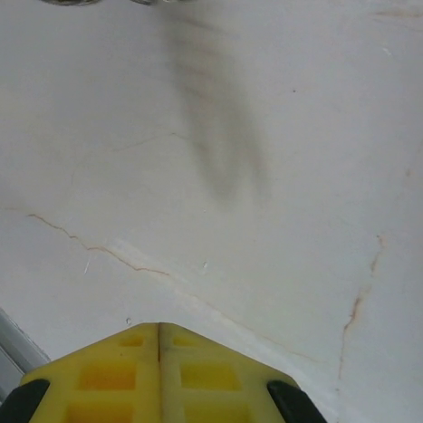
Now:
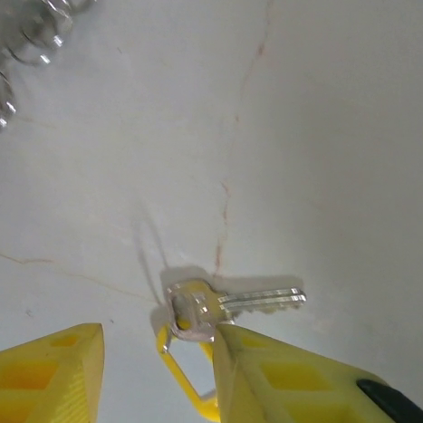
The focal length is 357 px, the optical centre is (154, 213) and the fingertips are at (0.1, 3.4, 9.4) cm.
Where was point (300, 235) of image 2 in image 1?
out of view
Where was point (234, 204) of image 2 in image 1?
[386, 257]
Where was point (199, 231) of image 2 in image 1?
[339, 277]
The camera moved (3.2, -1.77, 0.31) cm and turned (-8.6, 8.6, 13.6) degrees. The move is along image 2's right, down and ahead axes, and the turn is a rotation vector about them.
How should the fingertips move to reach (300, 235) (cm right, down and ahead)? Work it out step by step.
Match in image 1: out of view, so can't triangulate
Depth ~ 12.6 cm
Right of the camera = (x - centre x) * depth / focal length = (300 - 154) * 12.6 / 357 = 5.2 cm
Down from the camera = (y - centre y) * depth / focal length = (235 - 213) * 12.6 / 357 = 0.8 cm
From the fingertips = (right, down, depth) - fingertips = (5.2, 0.8, 12.6) - (0.1, 3.4, 9.4) = (5.1, -2.6, 3.2) cm
Between the fingers? no
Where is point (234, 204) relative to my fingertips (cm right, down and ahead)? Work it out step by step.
Match in image 1: (386, 257)
Lens distortion: small
With the camera's turn undone = (386, 257) rotated by (8.6, -8.6, -13.6) degrees = (314, 157)
Disparity in x = 314 - 234 = 80 px
Pixels from centre = 314 - 154 = 160 px
Depth = (focal length * move right - pixels from centre * move ahead) / disparity = (357 * 3.2 - 160 * 0.31) / 80 = (1142.4 - 49.6) / 80 = 1092.8 / 80 = 13.7 cm
Right of the camera = (x - centre x) * depth / focal length = (234 - 154) * 13.7 / 357 = 3.1 cm
Down from the camera = (y - centre y) * depth / focal length = (204 - 213) * 13.7 / 357 = -0.3 cm
From the fingertips = (right, down, depth) - fingertips = (3.1, -0.3, 13.7) - (0.1, 3.4, 9.4) = (3.0, -3.7, 4.3) cm
Between the fingers? no
